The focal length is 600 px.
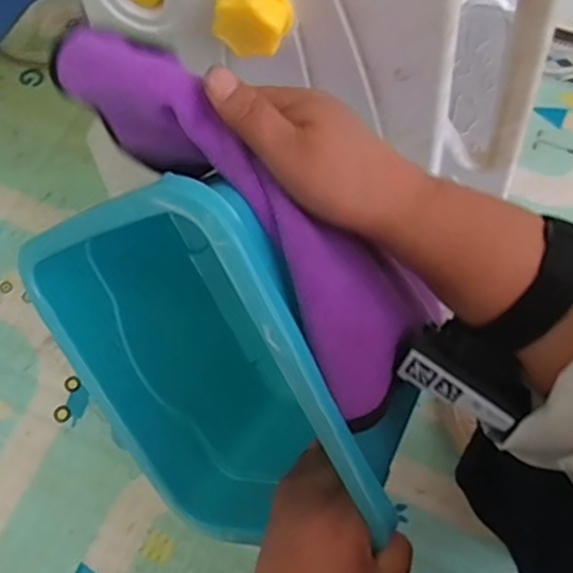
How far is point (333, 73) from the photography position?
1.458 ft

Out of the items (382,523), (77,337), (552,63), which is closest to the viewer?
(382,523)

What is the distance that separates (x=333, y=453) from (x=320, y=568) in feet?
0.202

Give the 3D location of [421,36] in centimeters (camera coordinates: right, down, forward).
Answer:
(8.9, -16.4, 39.4)

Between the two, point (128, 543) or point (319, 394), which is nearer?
point (319, 394)

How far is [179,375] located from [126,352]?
40 millimetres

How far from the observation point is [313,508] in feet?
1.093

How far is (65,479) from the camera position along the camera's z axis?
0.745 m

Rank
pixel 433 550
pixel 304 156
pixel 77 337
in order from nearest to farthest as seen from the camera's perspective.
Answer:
pixel 304 156 → pixel 77 337 → pixel 433 550

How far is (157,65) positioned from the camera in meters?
0.296

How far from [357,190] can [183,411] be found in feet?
0.729

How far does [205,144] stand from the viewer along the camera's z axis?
11.97 inches

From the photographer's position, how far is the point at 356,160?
0.904 feet

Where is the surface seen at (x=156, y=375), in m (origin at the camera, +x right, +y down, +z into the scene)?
(-0.091, 0.062, 0.419)

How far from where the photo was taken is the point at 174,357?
0.417 meters

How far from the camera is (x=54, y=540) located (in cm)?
74.0

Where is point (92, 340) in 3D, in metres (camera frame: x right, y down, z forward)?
(-0.128, 0.035, 0.398)

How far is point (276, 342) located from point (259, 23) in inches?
8.70

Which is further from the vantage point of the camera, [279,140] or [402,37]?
[402,37]

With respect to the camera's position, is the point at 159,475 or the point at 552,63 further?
the point at 552,63

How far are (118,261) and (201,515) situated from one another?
184 mm

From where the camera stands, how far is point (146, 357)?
416mm

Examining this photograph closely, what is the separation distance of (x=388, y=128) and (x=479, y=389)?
250 millimetres
